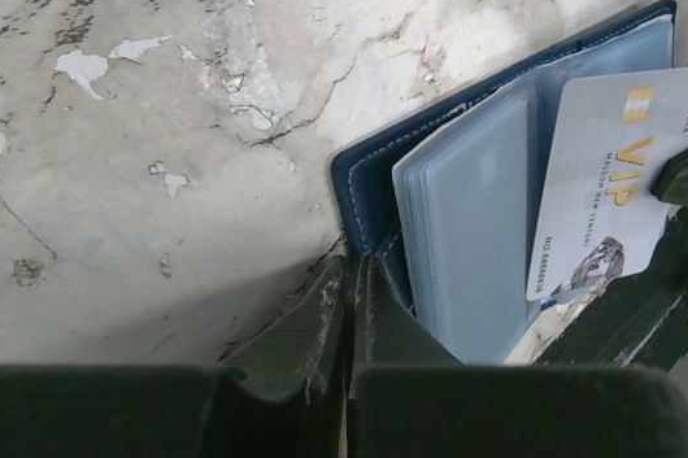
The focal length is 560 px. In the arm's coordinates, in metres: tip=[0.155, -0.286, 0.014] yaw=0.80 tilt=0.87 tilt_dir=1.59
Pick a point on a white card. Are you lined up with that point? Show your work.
White card: pixel (632, 116)
Spot straight below the gripper: (347, 263)
Gap right in the picture ≈ 0.087 m
Gap up in the picture ≈ 0.036 m
Picture right, in the arm's axes = (cos(yaw), sin(yaw)) = (cos(0.80), sin(0.80)) = (0.697, 0.717)
Picture up, in the arm's axes = (-sin(yaw), cos(yaw)) = (-0.717, 0.697)
Move = gap right * picture right + gap up * picture up = 0.087 * (0.697, 0.717) + 0.036 * (-0.717, 0.697) = (0.035, 0.087) m
New position = tip + move = (0.155, -0.286) + (0.035, 0.087) = (0.190, -0.199) m
Distance to move = sqrt(0.035^2 + 0.087^2) = 0.094 m
Lined up (within 0.02 m)? 0.094 >= 0.02, so no
